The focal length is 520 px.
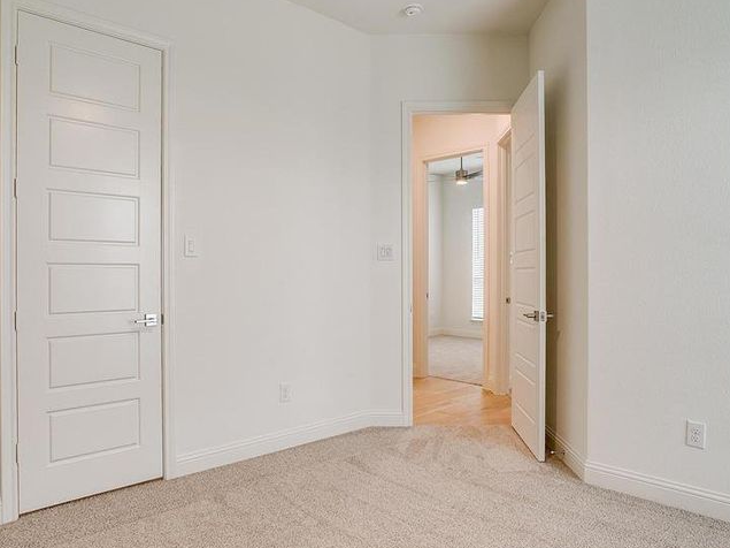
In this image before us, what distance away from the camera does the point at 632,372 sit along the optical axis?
8.38ft

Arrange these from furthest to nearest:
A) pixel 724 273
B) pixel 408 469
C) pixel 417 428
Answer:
pixel 417 428
pixel 408 469
pixel 724 273

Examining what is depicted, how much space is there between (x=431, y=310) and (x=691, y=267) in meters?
6.61

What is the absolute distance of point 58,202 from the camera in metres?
2.44

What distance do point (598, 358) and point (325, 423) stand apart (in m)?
1.76

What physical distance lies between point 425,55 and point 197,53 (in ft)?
5.35

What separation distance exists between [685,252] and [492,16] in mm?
2021

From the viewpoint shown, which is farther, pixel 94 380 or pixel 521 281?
pixel 521 281

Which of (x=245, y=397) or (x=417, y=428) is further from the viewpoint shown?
(x=417, y=428)

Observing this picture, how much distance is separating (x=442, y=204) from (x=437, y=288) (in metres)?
1.46

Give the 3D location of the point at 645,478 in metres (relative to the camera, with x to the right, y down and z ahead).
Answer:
(1.36, 0.99, 2.52)

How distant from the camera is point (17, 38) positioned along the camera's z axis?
232cm

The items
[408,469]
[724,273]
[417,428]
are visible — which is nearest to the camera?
[724,273]

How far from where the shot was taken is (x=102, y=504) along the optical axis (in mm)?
2481

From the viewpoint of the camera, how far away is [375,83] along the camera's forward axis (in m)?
3.72

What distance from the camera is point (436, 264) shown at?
9.04 metres

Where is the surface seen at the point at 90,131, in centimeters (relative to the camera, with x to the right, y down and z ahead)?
(-133, -69, 253)

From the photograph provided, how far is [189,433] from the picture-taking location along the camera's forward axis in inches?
113

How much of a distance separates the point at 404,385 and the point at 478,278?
516 cm

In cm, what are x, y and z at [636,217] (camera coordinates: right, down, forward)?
(133, -28, 253)

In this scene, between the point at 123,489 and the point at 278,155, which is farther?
the point at 278,155

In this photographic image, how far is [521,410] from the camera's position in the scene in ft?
11.2

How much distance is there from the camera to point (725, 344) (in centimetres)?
229
